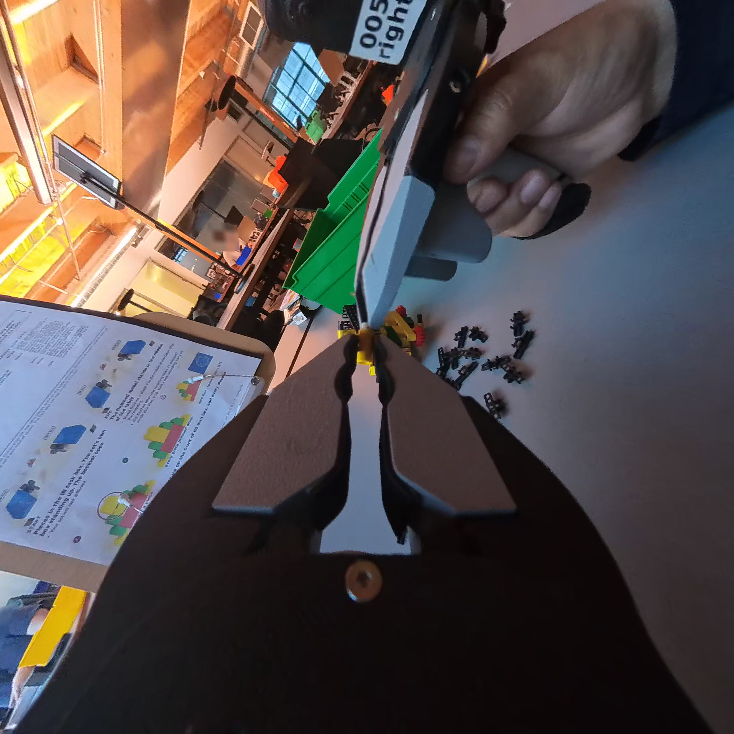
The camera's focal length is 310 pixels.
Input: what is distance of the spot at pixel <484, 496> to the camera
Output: I'd say 2.6 inches.
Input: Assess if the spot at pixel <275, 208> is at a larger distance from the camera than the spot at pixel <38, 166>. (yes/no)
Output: yes
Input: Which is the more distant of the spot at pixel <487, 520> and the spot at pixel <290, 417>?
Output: The farther one is the spot at pixel <290, 417>.
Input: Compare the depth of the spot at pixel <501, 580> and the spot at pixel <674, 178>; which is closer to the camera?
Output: The spot at pixel <501, 580> sits closer.
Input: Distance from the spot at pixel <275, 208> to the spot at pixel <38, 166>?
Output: 102.8 inches
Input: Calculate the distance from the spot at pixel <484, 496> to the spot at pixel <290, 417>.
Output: Somewhere around 2.1 inches.
